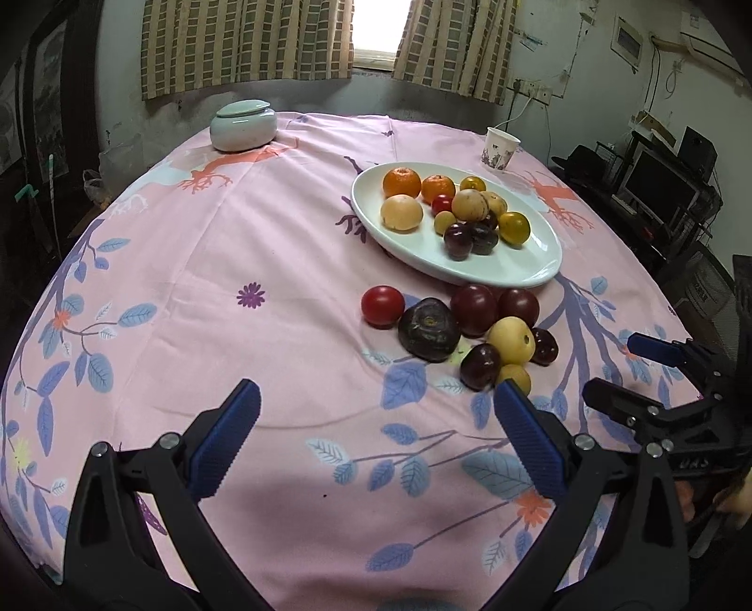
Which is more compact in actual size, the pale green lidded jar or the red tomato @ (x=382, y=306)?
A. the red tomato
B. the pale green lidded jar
A
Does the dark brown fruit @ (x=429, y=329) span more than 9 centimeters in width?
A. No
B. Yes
A
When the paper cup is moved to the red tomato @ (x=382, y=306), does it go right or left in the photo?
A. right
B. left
B
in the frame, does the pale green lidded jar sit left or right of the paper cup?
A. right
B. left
B
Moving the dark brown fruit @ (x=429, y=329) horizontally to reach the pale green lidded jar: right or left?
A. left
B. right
A
